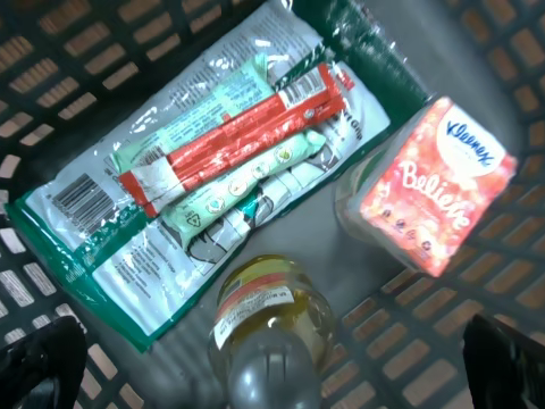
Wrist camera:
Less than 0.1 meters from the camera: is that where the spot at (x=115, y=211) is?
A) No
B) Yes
A
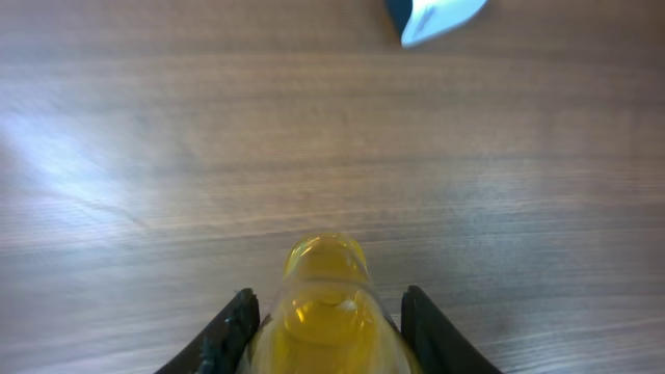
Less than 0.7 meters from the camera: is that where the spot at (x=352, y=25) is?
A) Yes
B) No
A
